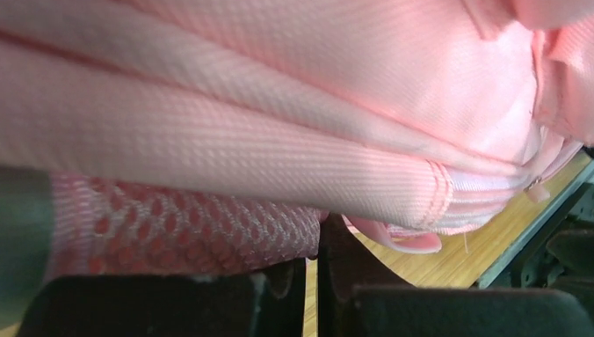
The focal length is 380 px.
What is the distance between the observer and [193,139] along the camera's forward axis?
0.08 metres

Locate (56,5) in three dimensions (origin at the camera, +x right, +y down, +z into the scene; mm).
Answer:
(-40, -27, 64)

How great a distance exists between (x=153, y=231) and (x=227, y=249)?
1.6 cm

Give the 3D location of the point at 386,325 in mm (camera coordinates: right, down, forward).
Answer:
(7, 13, 31)

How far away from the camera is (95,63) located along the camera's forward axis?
2.73 inches

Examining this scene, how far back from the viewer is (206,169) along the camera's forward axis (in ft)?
0.26

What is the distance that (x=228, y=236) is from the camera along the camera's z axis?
88mm

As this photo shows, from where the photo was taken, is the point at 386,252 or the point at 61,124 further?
the point at 386,252

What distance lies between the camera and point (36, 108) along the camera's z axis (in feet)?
0.21

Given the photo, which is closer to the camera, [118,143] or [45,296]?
[45,296]

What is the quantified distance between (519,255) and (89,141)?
1.110 ft

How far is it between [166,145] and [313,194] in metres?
0.04

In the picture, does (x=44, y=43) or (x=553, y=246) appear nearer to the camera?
(x=44, y=43)

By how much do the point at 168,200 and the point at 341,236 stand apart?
4.6 centimetres

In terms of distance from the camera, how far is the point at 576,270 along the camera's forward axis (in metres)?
0.17

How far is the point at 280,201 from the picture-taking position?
9.5 cm

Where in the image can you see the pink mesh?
[199,226]

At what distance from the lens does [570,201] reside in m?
0.37
